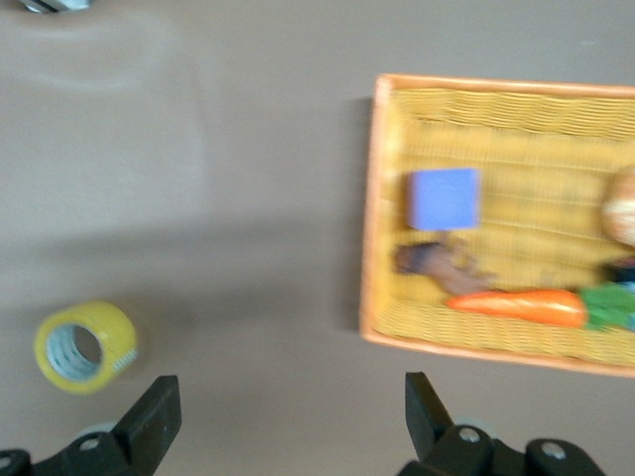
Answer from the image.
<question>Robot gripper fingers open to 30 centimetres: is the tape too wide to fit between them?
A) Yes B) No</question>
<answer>B</answer>
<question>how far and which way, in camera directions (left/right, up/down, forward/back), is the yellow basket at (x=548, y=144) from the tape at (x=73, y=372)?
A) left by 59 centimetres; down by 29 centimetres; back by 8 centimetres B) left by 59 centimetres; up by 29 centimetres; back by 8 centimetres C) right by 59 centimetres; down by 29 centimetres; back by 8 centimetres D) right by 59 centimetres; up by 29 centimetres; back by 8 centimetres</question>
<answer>D</answer>
